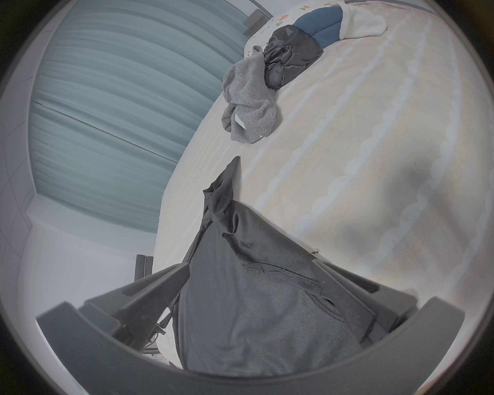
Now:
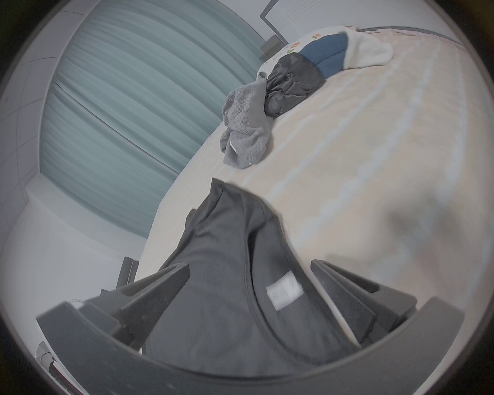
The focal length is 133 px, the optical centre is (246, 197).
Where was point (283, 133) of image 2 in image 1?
[290, 103]
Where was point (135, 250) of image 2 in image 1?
[147, 246]
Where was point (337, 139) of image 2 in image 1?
[347, 104]
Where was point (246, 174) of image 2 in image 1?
[258, 148]
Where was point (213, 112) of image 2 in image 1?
[204, 95]
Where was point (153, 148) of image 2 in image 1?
[148, 142]
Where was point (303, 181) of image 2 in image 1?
[322, 145]
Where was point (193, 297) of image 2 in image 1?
[225, 275]
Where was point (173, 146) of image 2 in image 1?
[168, 136]
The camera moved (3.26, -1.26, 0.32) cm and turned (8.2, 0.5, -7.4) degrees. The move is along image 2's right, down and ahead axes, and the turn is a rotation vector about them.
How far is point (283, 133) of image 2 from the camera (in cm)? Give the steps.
Same point in image 1: (290, 103)
Lens distortion: too large to triangulate
Estimated depth ≈ 24.7 cm
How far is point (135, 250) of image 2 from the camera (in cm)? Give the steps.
Same point in image 1: (147, 246)
Lens distortion: too large to triangulate
Estimated depth ≈ 179.9 cm
